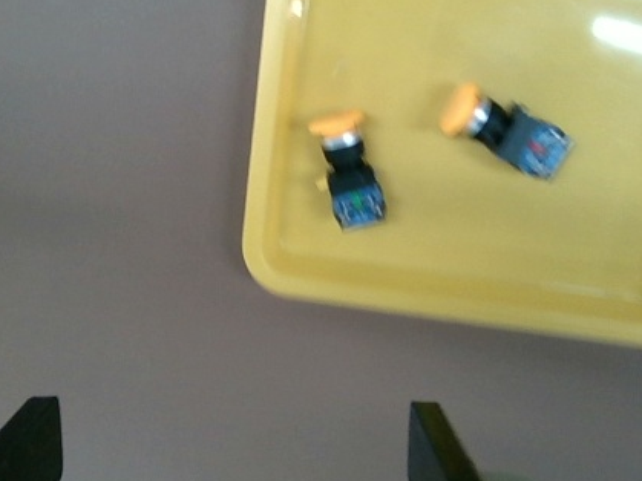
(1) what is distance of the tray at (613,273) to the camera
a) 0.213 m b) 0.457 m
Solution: b
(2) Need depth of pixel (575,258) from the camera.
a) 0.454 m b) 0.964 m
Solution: a
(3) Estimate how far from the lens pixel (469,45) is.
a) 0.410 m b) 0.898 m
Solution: a
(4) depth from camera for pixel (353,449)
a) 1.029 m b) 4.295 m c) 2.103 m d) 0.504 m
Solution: d
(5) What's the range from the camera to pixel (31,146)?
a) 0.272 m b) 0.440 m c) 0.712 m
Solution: b
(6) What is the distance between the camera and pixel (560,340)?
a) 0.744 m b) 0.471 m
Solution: b
